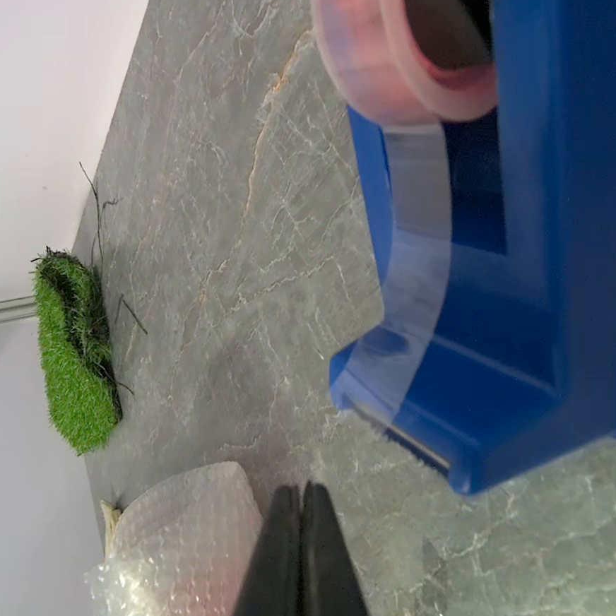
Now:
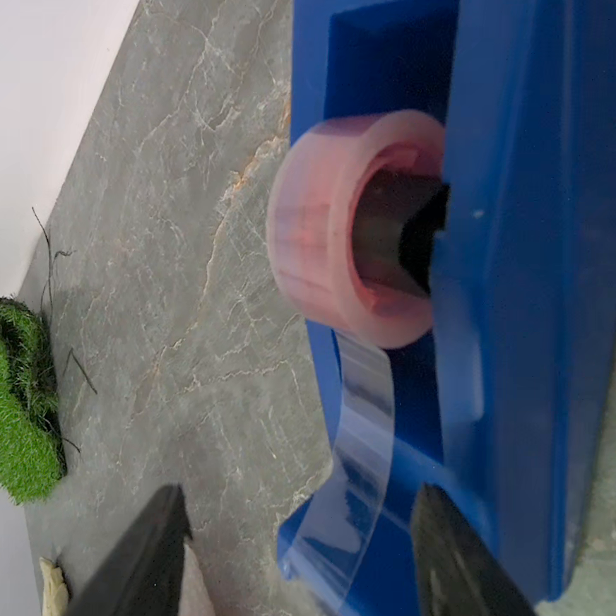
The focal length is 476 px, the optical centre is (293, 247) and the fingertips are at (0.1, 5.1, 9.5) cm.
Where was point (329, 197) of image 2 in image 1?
out of view
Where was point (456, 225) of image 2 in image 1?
out of view
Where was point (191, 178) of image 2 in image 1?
[230, 92]
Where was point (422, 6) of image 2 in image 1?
out of view
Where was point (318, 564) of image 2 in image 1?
[371, 383]
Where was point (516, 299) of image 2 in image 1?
[589, 25]
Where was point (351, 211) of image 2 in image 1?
out of view
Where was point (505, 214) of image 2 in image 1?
out of view
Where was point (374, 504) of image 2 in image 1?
[429, 317]
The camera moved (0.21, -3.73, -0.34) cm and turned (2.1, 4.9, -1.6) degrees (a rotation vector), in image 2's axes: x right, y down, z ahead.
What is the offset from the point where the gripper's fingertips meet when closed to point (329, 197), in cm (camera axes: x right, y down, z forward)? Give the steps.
In image 1: out of view, so can't triangulate
Depth by eye ≈ 8.6 cm
Right of the camera = (x - centre x) * depth / focal length = (329 - 293) * 8.6 / 476 = 0.7 cm
Down from the camera = (y - centre y) * depth / focal length = (197 - 247) * 8.6 / 476 = -0.9 cm
From the fingertips = (right, down, depth) - fingertips = (0.7, -0.9, 8.6) - (0.1, 5.1, 9.5) = (0.6, -6.0, -0.9) cm
If I closed now, would that point be between the fingertips? no
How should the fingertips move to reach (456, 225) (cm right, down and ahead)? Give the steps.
In image 1: out of view, so can't triangulate
Depth by eye ≈ 8.0 cm
Right of the camera = (x - centre x) * depth / focal length = (456 - 293) * 8.0 / 476 = 2.7 cm
Down from the camera = (y - centre y) * depth / focal length = (225 - 247) * 8.0 / 476 = -0.4 cm
From the fingertips = (right, down, depth) - fingertips = (2.7, -0.4, 8.0) - (0.1, 5.1, 9.5) = (2.6, -5.5, -1.5) cm
If I closed now, would that point be between the fingertips? no
